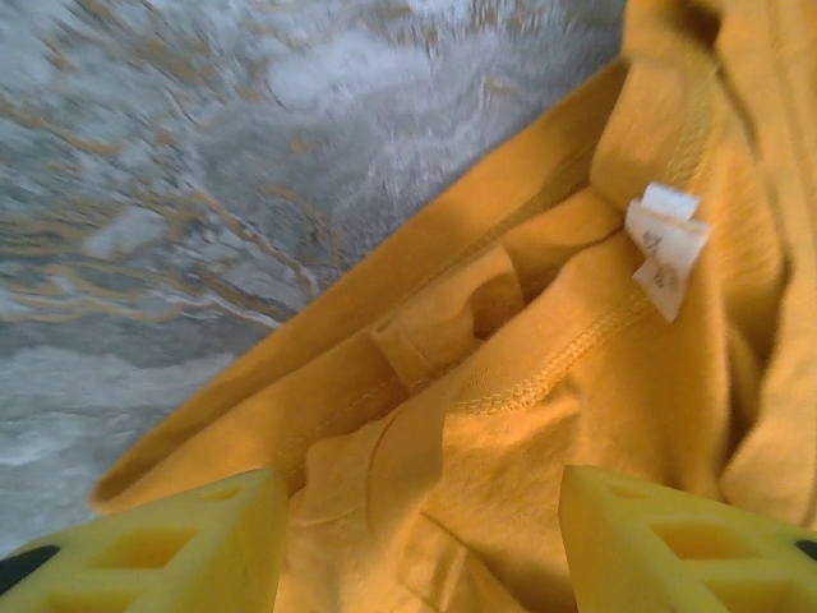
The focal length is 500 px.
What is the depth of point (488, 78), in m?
0.128
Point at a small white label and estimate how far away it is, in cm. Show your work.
Location: (667, 247)
Opposite edges: (631, 237), (695, 263)
Size in pixels = √((695 - 631)² + (263 - 237)²) = 69 px
Real size ≈ 1.5 cm
Distance = focal length · real size / size in pixels = 500 · 1.5 / 69 = 10.9 cm
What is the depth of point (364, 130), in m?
0.121
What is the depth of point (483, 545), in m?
0.115
